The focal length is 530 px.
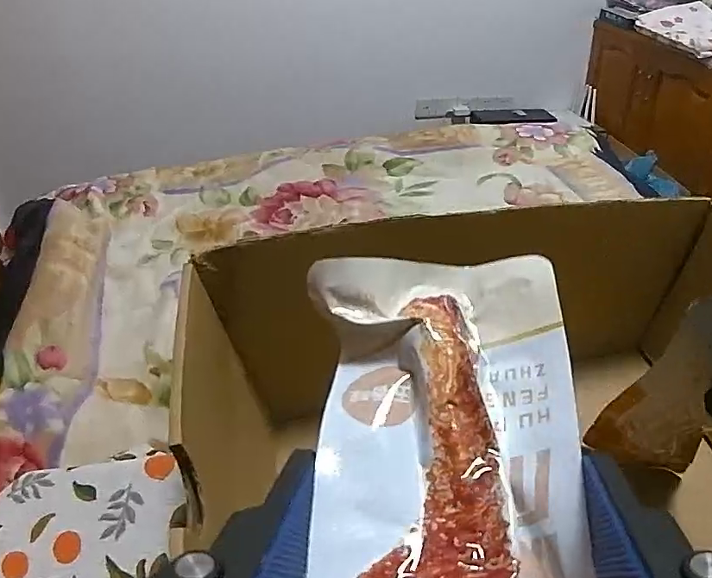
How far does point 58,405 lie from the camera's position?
23.75 inches

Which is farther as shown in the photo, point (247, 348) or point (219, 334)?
point (247, 348)

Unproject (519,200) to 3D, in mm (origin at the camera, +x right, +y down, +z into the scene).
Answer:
(346, -193, 1088)

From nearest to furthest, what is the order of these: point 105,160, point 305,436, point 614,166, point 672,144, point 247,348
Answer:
1. point 247,348
2. point 305,436
3. point 614,166
4. point 672,144
5. point 105,160

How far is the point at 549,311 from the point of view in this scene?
13.5 centimetres

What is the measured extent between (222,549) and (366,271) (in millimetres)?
86

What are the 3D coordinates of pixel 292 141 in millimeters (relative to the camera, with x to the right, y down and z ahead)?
(-261, -573, 2009)

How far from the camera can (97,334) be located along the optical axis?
0.761 metres

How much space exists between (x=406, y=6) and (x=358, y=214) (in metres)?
1.136

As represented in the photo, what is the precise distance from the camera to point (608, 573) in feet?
0.266

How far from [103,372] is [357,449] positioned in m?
0.694

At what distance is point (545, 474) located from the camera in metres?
0.107

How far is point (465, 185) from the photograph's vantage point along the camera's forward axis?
1.141 metres

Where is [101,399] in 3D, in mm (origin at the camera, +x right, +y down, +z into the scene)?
(-353, 141, 654)

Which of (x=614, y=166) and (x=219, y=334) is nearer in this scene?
(x=219, y=334)

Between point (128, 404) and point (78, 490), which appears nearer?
point (78, 490)

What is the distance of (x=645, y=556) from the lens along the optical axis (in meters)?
0.071

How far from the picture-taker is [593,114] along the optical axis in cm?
203.9

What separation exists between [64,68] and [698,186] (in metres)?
2.272

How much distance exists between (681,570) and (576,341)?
276 mm

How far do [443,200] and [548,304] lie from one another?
991 mm

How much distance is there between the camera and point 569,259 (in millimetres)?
283

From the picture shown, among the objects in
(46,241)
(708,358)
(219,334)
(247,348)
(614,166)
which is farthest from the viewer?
(614,166)
